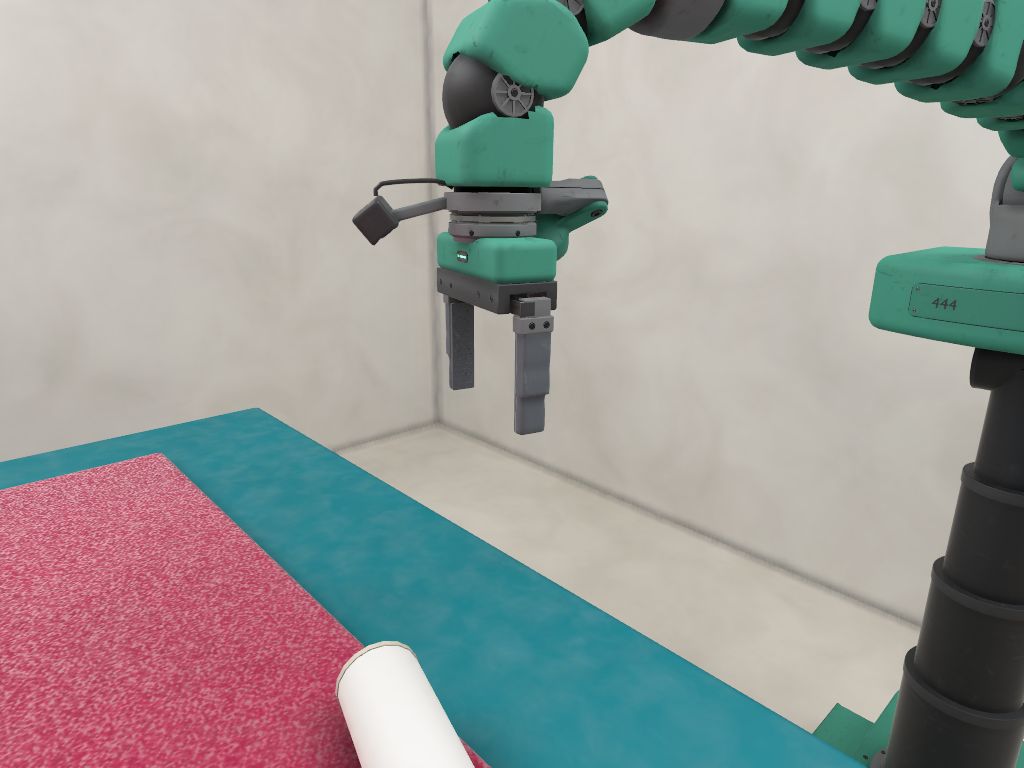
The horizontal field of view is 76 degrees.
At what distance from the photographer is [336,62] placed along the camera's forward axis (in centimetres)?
266.5

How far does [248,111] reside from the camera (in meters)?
2.476

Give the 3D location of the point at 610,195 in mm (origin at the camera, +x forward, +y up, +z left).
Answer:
(2347, 679, -355)

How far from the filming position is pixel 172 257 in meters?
2.405

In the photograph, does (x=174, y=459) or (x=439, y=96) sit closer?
(x=174, y=459)

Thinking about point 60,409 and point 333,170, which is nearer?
point 60,409

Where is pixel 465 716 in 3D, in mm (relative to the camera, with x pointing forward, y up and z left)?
(589, -301, 42)

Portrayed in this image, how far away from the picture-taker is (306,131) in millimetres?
2642

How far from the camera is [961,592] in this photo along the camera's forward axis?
0.912m

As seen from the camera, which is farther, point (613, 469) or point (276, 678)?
point (613, 469)

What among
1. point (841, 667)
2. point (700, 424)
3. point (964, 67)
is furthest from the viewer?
point (700, 424)

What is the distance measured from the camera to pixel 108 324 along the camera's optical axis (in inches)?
90.98

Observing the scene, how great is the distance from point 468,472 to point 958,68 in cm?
241.5

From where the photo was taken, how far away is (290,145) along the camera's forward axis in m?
2.610

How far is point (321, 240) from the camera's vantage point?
2.785m

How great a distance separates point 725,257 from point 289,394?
187.2 centimetres

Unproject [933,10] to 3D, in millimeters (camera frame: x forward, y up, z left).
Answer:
(540, 310, -350)

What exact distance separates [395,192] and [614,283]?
1187mm

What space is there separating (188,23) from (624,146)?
1586 millimetres

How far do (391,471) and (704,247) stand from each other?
159.1 centimetres

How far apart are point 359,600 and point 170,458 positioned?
59.3 centimetres

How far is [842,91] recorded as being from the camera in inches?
68.09

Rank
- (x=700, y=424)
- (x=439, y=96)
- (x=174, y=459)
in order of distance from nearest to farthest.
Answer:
(x=174, y=459) → (x=700, y=424) → (x=439, y=96)
